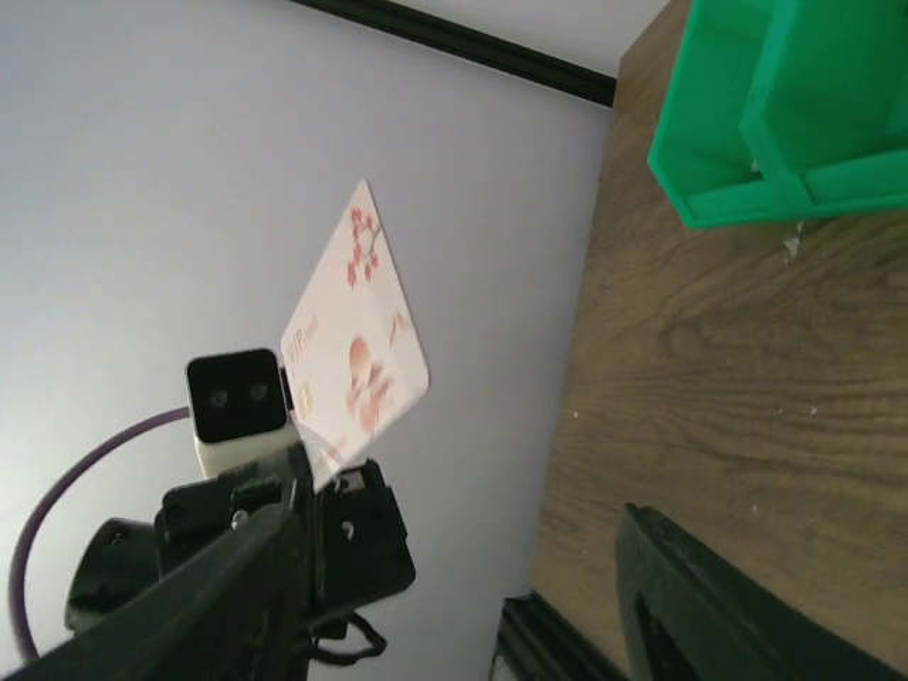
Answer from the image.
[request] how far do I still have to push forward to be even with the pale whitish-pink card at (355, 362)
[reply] 53 millimetres
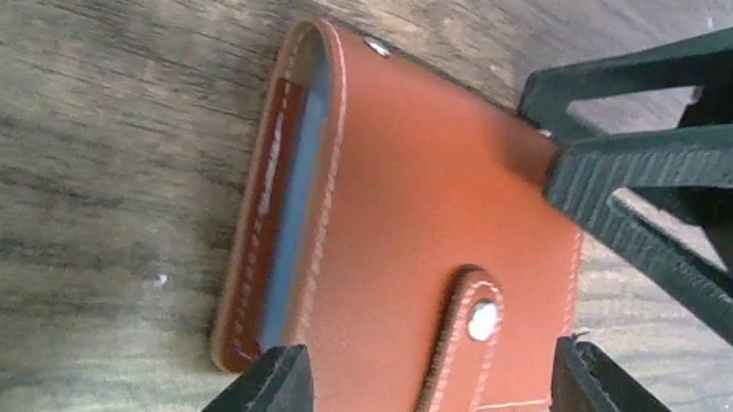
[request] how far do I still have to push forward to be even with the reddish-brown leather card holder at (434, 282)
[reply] 36 millimetres
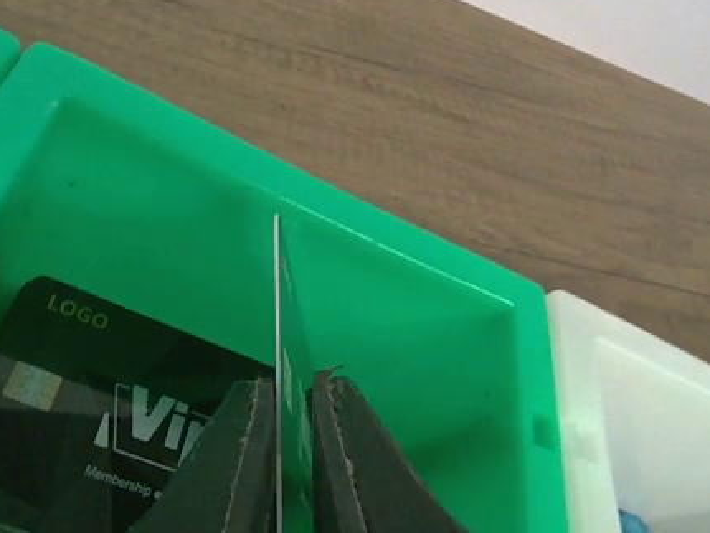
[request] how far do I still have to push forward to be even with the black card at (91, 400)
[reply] 42 millimetres
